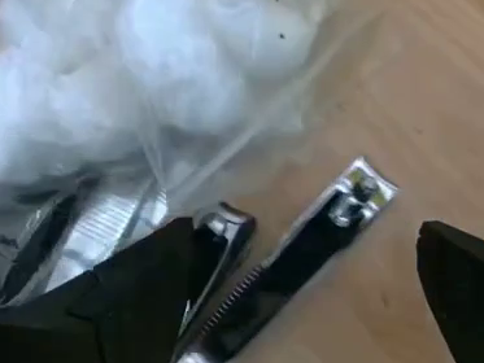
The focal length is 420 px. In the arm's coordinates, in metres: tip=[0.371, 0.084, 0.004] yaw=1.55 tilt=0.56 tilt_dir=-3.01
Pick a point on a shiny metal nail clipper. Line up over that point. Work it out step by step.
Shiny metal nail clipper: pixel (291, 266)
Going straight down, the gripper lands at: (302, 234)
Gap right in the image ≈ -0.003 m
Gap up in the image ≈ -0.009 m
Image right, in the arm's axes = (cos(yaw), sin(yaw)) = (cos(1.55), sin(1.55)) = (0.021, 1.000)
Image up, in the arm's axes = (-sin(yaw), cos(yaw)) = (-1.000, 0.021)
Move = gap right × image right + gap up × image up = -0.003 × (0.021, 1.000) + (-0.009) × (-1.000, 0.021) = (0.009, -0.003) m
Target = tip + move = (0.371, 0.084) + (0.009, -0.003) = (0.380, 0.081) m
Distance to move = √(0.009² + (-0.003)²) = 0.009 m
Lined up already (within 0.02 m)? 0.009 < 0.02, so yes
